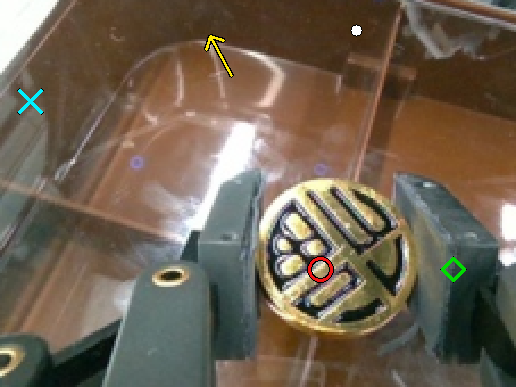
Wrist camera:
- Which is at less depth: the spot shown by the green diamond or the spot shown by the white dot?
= spot shown by the green diamond
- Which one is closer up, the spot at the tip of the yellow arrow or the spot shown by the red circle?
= spot shown by the red circle
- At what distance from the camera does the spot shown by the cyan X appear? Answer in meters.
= 0.175
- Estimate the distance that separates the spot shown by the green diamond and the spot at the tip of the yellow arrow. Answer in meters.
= 0.192
